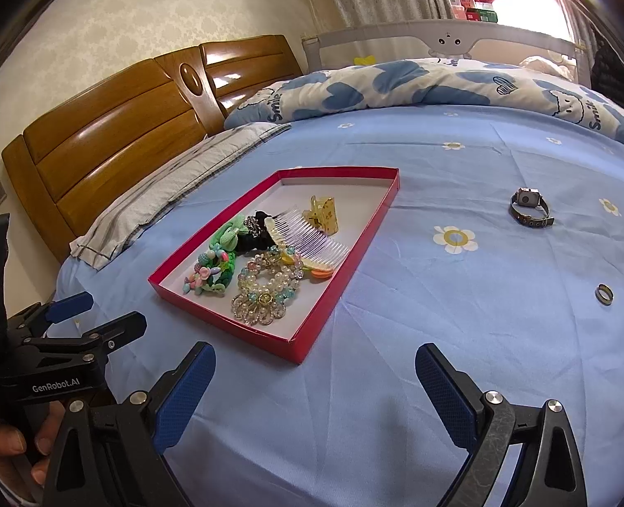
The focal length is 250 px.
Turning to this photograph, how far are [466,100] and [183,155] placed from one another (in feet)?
3.291

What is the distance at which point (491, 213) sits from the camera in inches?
9.44

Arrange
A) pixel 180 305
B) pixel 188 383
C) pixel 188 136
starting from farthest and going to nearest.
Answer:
1. pixel 188 136
2. pixel 180 305
3. pixel 188 383

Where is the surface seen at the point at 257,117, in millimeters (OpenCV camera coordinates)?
(-216, -548, 897)

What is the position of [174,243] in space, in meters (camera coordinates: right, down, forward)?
(-0.228, -0.020, 0.378)

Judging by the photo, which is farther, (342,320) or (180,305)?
(180,305)

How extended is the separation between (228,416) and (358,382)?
89 mm

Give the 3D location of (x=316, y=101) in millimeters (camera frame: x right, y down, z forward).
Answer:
(17, -564, 817)

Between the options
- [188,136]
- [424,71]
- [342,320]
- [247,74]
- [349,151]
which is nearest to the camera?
[342,320]

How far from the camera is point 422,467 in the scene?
0.086m

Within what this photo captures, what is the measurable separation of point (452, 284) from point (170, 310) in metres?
0.274

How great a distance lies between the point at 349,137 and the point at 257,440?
0.607 metres

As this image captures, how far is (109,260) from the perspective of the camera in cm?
40.8

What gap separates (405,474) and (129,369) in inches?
10.02

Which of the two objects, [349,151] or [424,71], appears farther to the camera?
[424,71]

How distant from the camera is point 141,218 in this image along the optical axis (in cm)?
48.3

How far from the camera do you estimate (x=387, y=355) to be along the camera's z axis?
0.491ft

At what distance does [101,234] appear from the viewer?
45.9 centimetres

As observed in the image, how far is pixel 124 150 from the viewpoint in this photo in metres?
0.704

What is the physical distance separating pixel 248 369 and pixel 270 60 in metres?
1.703

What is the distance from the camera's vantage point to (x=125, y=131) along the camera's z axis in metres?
0.689

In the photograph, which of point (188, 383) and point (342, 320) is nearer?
point (188, 383)

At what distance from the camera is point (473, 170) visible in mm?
322
